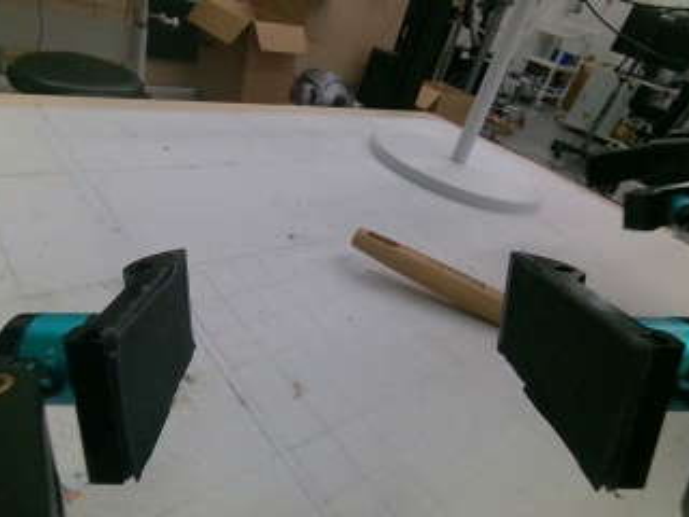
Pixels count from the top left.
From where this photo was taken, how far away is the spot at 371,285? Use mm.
Around 305 millimetres
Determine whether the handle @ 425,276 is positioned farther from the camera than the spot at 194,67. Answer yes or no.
No
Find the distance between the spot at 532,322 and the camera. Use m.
Around 0.096 metres
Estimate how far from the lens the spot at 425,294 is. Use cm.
Around 31.6 centimetres
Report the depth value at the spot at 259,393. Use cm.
Around 20.5 centimetres
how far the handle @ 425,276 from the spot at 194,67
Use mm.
Around 2625 millimetres
